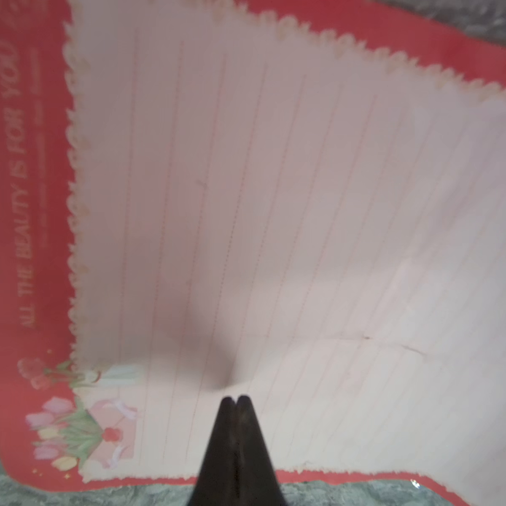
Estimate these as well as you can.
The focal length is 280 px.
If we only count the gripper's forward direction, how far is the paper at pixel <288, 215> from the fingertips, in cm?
1.1 cm

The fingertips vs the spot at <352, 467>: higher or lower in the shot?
higher

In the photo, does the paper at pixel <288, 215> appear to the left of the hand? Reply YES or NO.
NO

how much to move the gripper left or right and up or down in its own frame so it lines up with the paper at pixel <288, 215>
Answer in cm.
1.4 cm right, 6.1 cm up

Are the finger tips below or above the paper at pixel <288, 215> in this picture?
below

